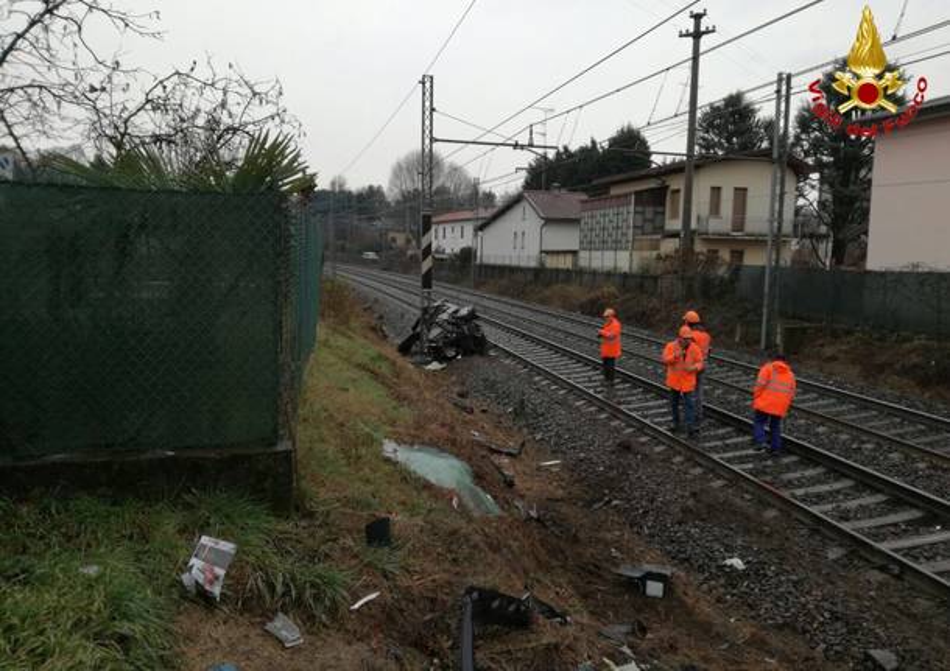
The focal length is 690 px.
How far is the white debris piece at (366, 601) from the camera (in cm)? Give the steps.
Endpoints: (349, 610), (380, 590)
True size ≈ 19.9 cm
Size in pixels = √((380 − 349)² + (610 − 590)²) = 37 px
Depth = focal length × true size ÷ size in pixels = 690 × 19.9 ÷ 37 = 371.1 cm
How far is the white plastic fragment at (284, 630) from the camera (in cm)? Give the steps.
Endpoints: (272, 618), (301, 644)
True size ≈ 19.0 cm
Size in pixels = √((301 − 272)² + (644 − 618)²) = 39 px
Depth = focal length × true size ÷ size in pixels = 690 × 19.0 ÷ 39 = 336.2 cm
